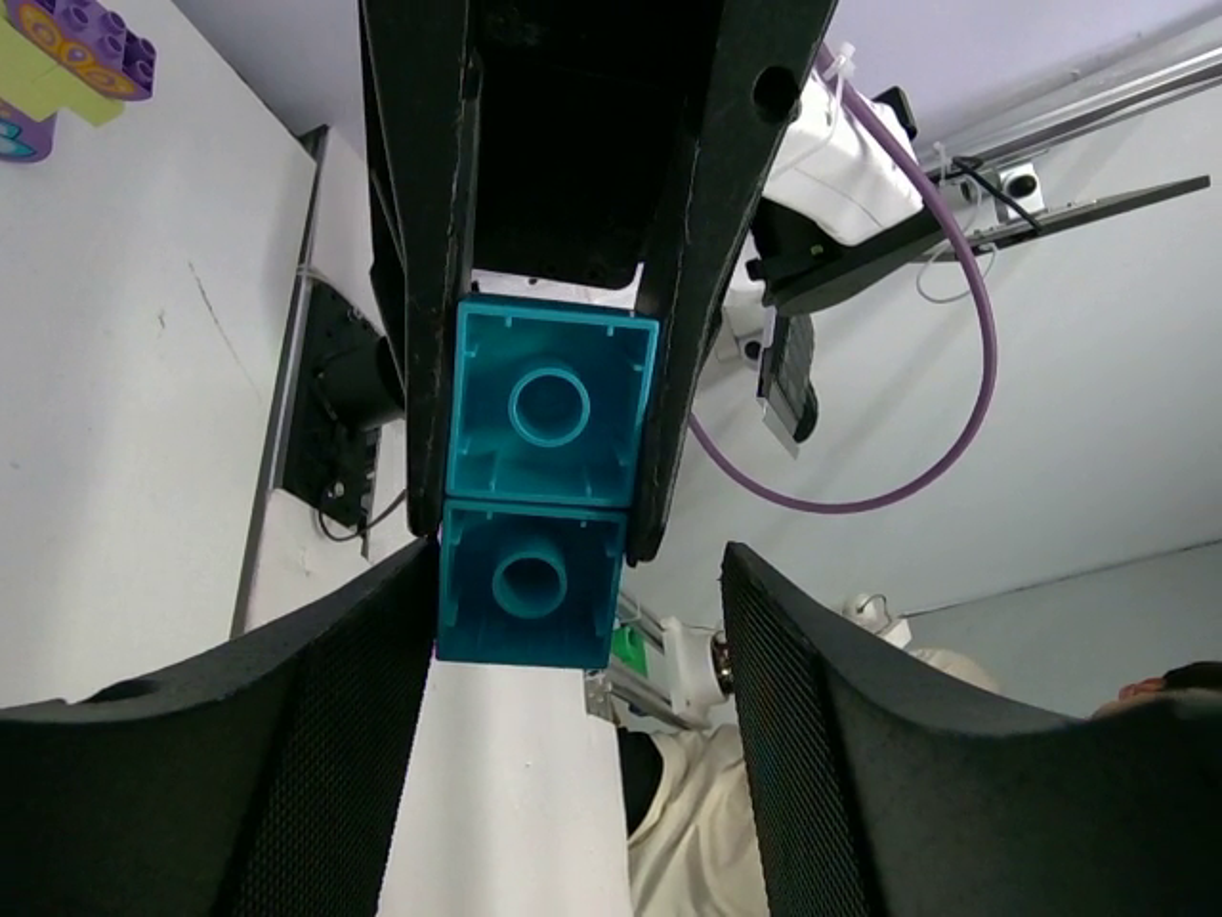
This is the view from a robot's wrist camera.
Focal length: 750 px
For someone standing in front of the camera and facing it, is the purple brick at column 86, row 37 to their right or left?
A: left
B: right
B
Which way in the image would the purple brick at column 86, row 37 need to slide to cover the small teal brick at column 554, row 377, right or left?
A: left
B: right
B
